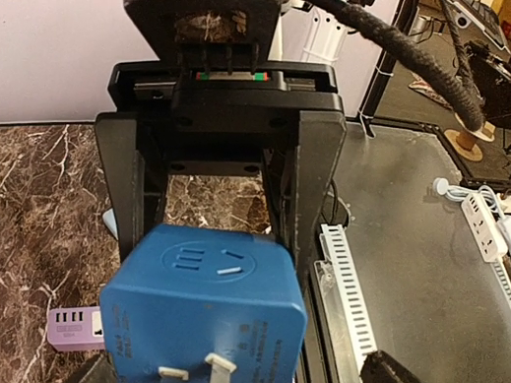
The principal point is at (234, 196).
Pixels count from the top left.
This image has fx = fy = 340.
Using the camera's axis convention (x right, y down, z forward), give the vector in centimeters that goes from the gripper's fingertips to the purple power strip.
(-19.8, 10.9, 27.2)
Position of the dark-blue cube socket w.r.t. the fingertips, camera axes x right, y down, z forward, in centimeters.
(-1.3, -2.8, -0.3)
